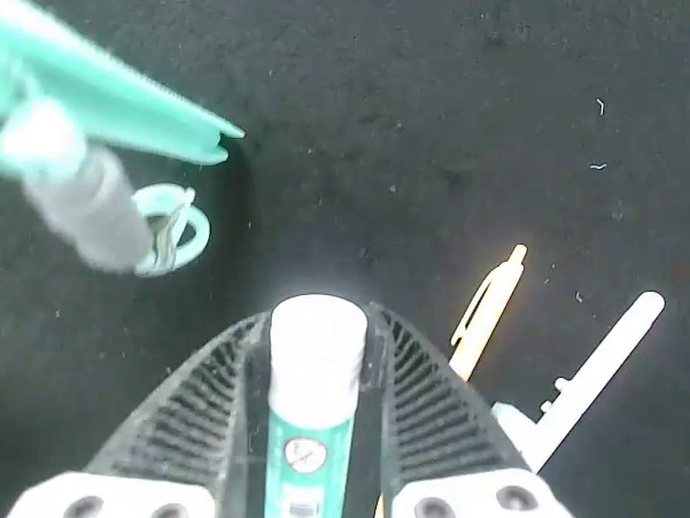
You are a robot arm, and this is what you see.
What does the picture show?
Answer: A gripper holds a white and green tube above a dark surface with a pen and other small items on it.
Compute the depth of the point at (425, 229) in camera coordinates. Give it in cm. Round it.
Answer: 25
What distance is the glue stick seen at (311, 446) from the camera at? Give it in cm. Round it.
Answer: 13
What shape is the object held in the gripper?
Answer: It is a cylinder.
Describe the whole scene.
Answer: A gripper with dark ribbed fingers holds a white and green tube over a dark, speckled surface. An orange pen and a slim white object lie to the right. On the left are blurry teal items, one with a grey part, and a small teal ring shape.
